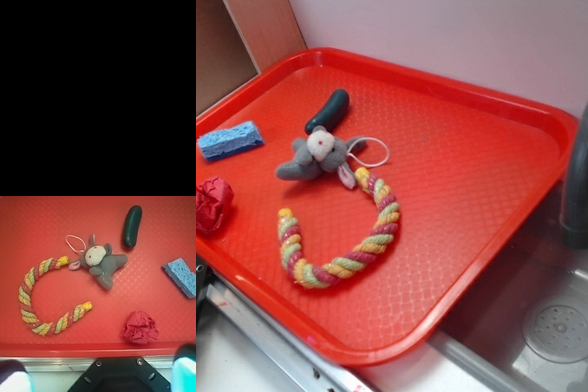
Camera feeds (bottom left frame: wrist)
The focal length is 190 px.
wondering how long the pickle seen at x=132, y=226 is
Answer in centimeters. Reply in plain English. Judging from the image, the pickle seen at x=132, y=226 is about 7.2cm long.
Exceeds 4.3cm in width: the pickle seen at x=132, y=226? Reply YES or NO. NO
